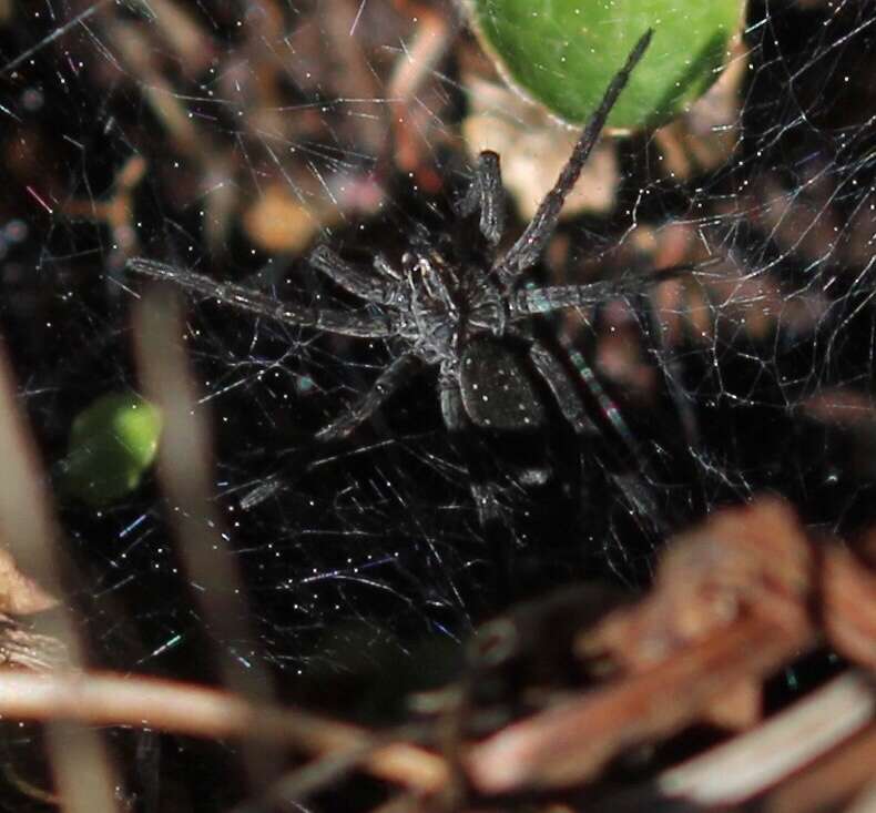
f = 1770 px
Q1. What distance is the spider at column 452, row 310 from the camera at?
A1. 9.5 centimeters

Q2. How far do you reckon point column 532, row 175 is from the small green leaf at column 111, row 448?
A2. 2.8 centimeters

Q3. is the small green leaf at column 111, row 448 further away than 14 centimeters from cam
(Y/N)
A3. N

Q4. What depth does the camera see point column 532, row 175 at?
A4. 9.8 centimeters

